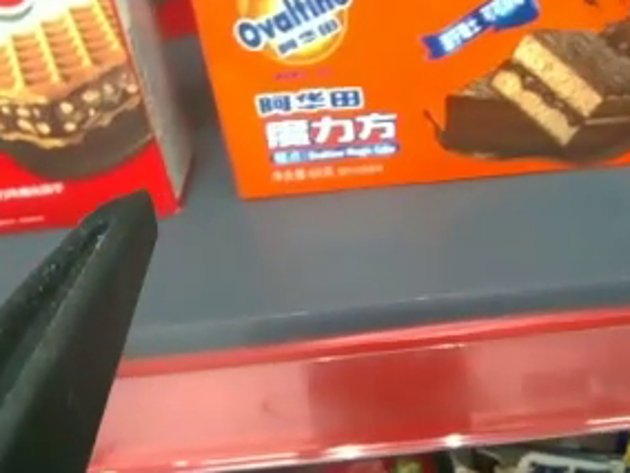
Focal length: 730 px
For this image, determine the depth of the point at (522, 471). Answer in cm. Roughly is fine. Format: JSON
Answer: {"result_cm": 48}
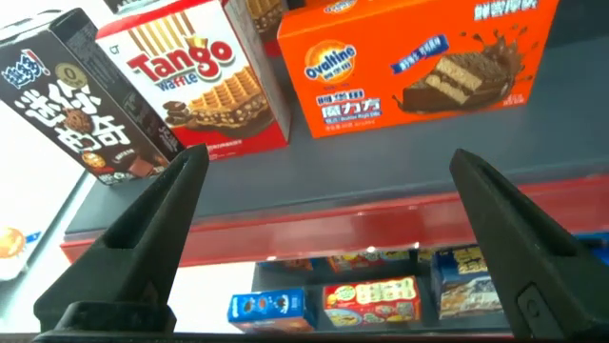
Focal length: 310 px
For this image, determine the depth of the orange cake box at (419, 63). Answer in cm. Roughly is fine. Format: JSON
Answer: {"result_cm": 22}
